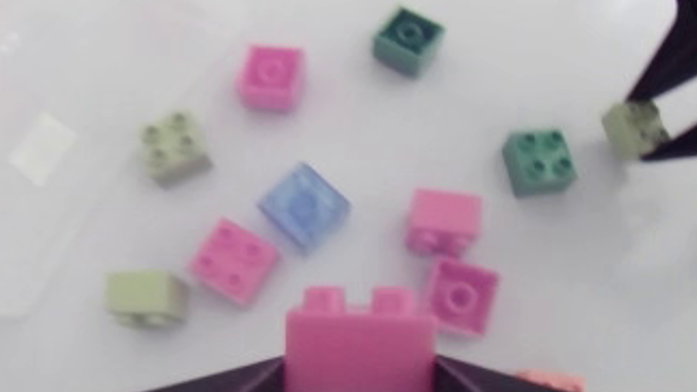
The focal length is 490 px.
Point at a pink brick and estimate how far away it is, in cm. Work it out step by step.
Location: (360, 343)
Endpoints: (284, 344), (434, 344)
Size in the image = 434 - 284 = 150 px
Actual size ≈ 3.1 cm
Depth = focal length * actual size / size in the image = 490 * 3.1 / 150 = 10.1 cm
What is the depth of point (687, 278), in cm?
24.6
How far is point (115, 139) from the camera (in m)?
0.261
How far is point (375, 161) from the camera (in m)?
0.261
